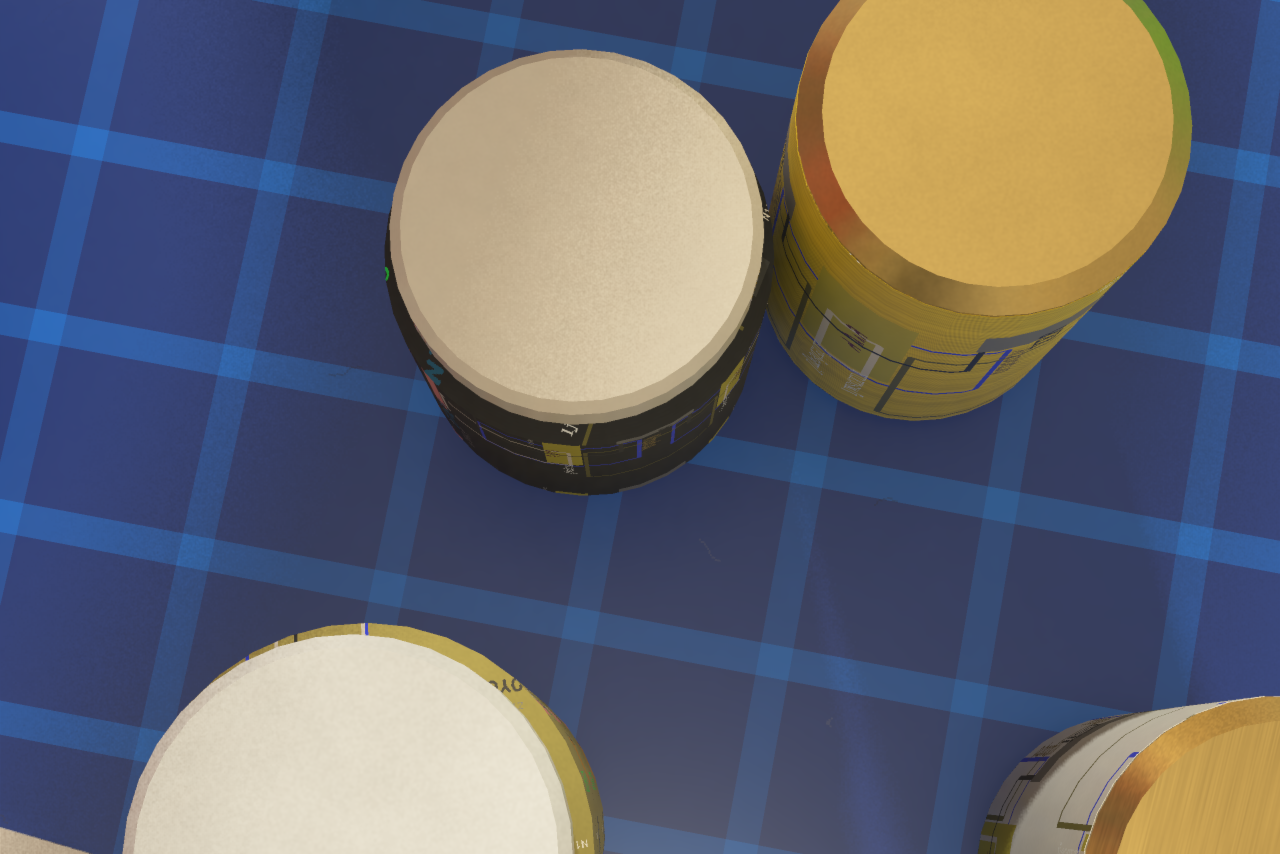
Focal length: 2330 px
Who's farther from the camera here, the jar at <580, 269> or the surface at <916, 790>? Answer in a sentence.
Of the pair the jar at <580, 269> and the surface at <916, 790>, the one farther out is the surface at <916, 790>.
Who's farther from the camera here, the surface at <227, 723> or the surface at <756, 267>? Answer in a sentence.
Of the pair the surface at <227, 723> and the surface at <756, 267>, the one farther out is the surface at <756, 267>.
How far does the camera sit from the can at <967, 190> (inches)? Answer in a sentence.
The depth of the can at <967, 190> is 15.0 inches.
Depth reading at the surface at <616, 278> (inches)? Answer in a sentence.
From where the picture was taken, the surface at <616, 278> is about 15.8 inches away.
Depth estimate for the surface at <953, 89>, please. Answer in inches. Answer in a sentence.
In camera coordinates, the surface at <953, 89> has a depth of 15.1 inches.
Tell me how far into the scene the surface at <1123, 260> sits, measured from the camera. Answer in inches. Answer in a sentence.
The picture puts the surface at <1123, 260> at a depth of 15.1 inches.
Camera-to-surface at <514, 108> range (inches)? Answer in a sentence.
The surface at <514, 108> has a depth from the camera of 16.0 inches.
